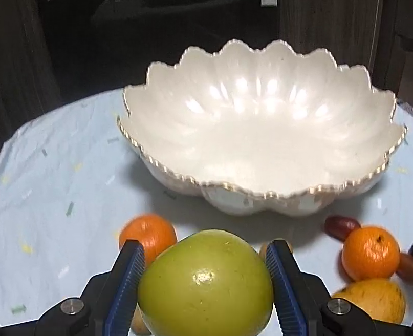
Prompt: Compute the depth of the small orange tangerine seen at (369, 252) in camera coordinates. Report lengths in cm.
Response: 19.6 centimetres

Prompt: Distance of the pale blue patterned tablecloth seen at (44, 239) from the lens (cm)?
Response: 25.6 centimetres

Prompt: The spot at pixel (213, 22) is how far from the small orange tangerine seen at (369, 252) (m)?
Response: 0.677 metres

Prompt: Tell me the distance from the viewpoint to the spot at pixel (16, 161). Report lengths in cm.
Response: 34.1 centimetres

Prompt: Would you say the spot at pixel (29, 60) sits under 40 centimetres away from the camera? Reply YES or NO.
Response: NO

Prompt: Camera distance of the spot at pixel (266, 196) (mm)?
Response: 211 millimetres

